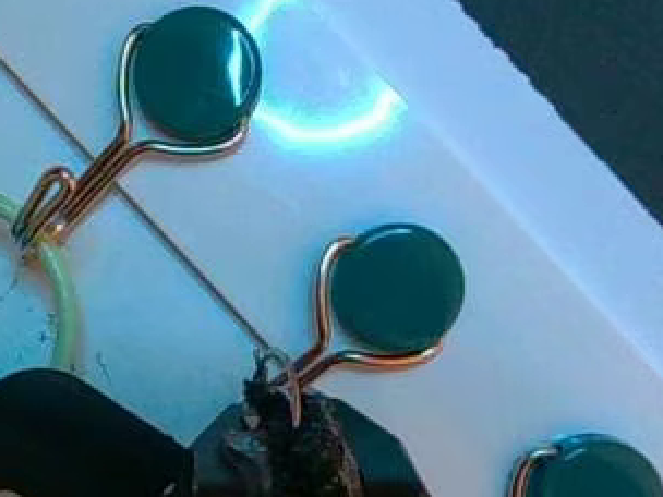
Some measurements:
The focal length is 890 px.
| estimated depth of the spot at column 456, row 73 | 13.5 centimeters. |
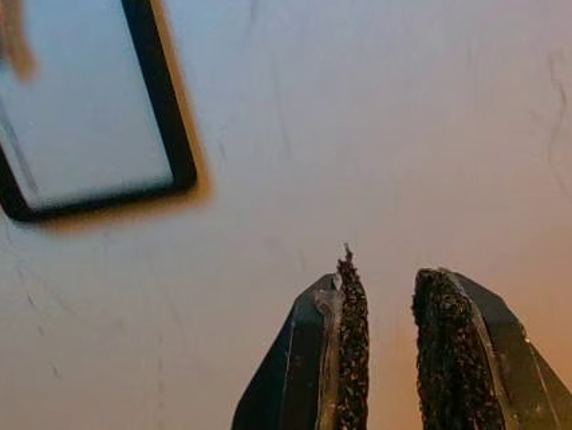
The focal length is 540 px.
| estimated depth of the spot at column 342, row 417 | 7.2 centimeters. |
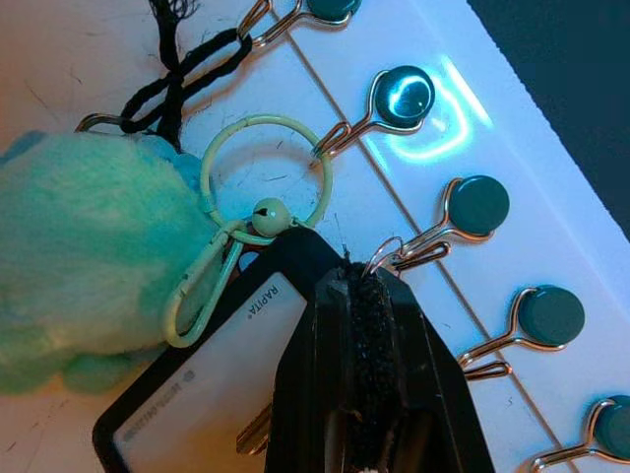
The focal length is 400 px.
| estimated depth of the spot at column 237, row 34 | 13.2 centimeters. |
